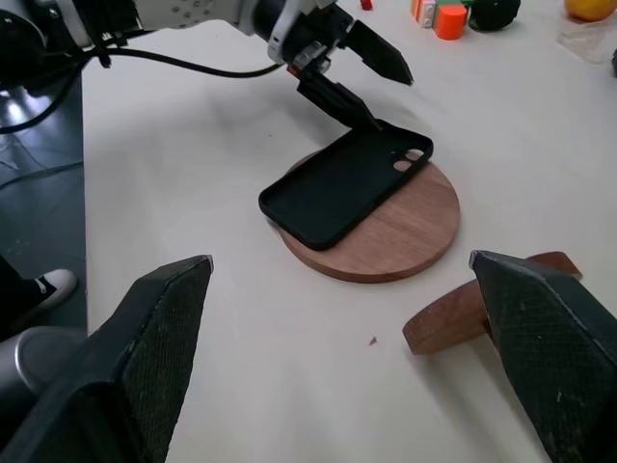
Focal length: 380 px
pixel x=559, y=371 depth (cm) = 6.7
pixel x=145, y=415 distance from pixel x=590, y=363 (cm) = 7.3
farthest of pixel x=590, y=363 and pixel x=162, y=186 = pixel x=162, y=186
